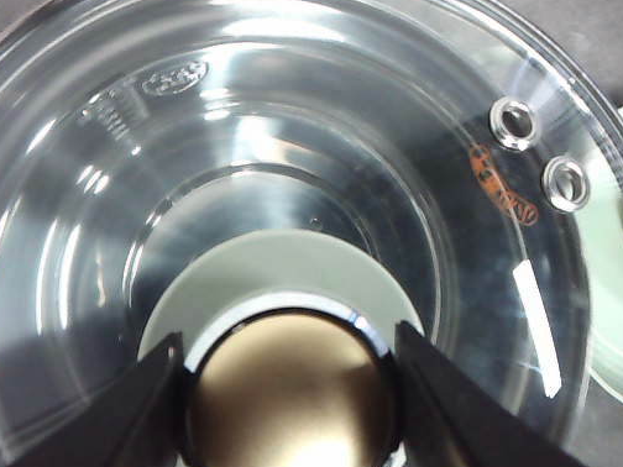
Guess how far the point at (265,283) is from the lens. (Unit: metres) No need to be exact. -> 0.12 m
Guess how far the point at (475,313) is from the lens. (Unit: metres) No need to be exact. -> 0.26 m
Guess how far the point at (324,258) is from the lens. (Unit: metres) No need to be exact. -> 0.14 m
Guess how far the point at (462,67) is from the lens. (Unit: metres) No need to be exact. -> 0.19 m
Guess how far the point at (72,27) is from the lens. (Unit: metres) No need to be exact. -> 0.16 m
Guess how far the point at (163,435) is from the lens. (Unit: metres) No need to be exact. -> 0.10 m
